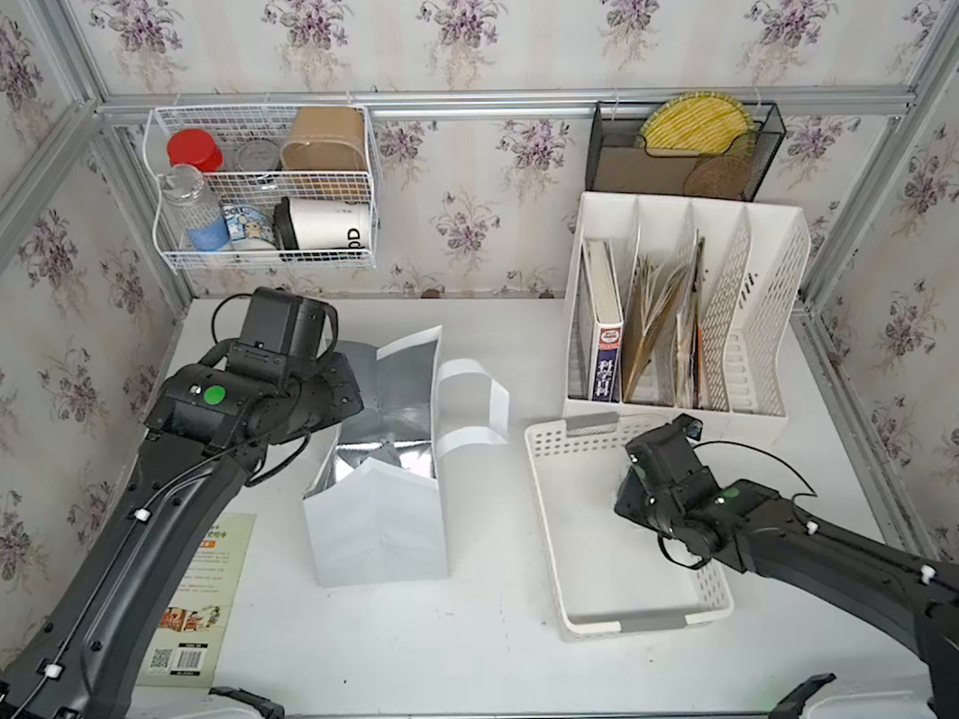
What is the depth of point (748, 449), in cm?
79.1
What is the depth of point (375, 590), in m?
0.889
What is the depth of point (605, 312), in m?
0.864
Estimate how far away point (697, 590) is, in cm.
87.1
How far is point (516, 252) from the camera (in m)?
1.196
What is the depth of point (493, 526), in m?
0.936
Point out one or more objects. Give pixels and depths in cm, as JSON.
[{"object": "purple white spine book", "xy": [602, 278], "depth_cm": 90.8}]
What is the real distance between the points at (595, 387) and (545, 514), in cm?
20.2
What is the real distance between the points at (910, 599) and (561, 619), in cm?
39.5
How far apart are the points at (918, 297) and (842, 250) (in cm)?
18.8
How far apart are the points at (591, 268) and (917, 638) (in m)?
0.578
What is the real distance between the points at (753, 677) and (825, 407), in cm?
46.5
